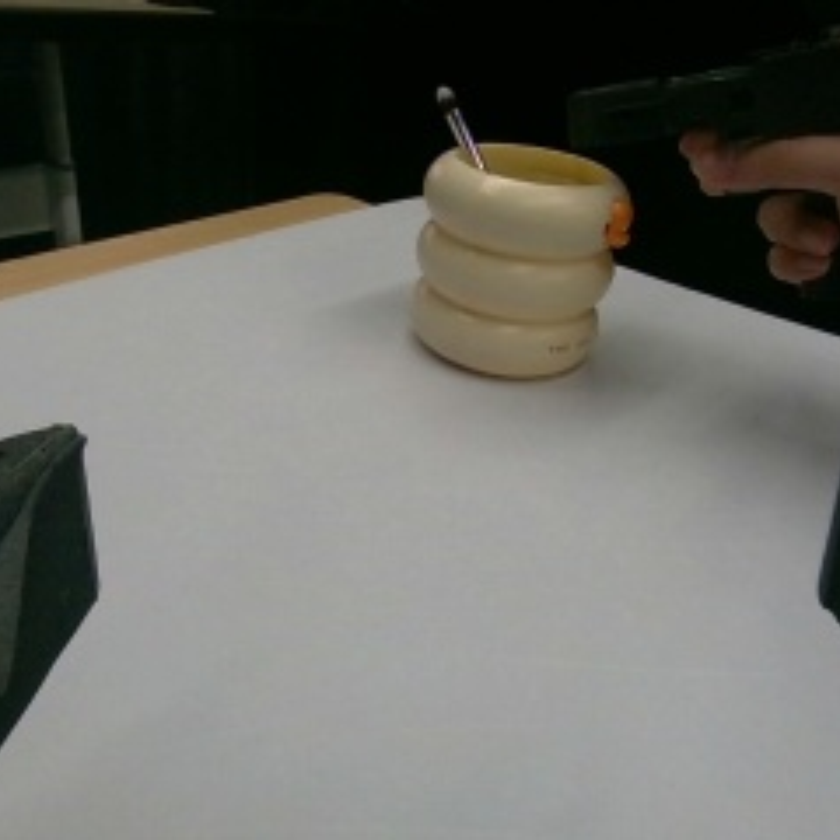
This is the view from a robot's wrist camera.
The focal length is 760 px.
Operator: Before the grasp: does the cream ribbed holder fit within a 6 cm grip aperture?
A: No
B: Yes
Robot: A
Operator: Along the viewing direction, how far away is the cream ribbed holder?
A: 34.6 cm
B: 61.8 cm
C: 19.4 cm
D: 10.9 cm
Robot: A
